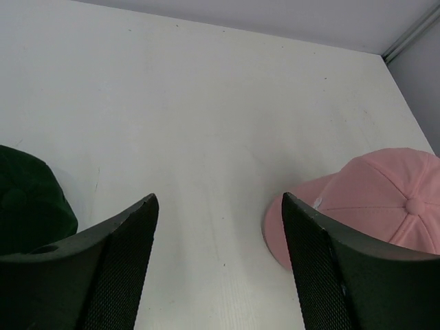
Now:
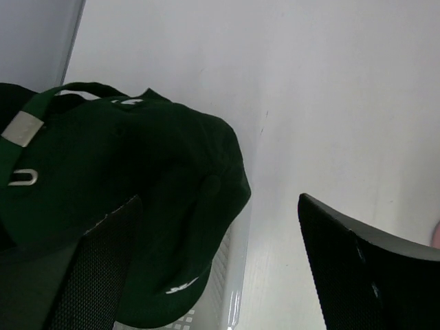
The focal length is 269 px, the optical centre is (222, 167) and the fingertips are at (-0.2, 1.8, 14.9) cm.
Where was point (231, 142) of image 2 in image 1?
[41, 169]
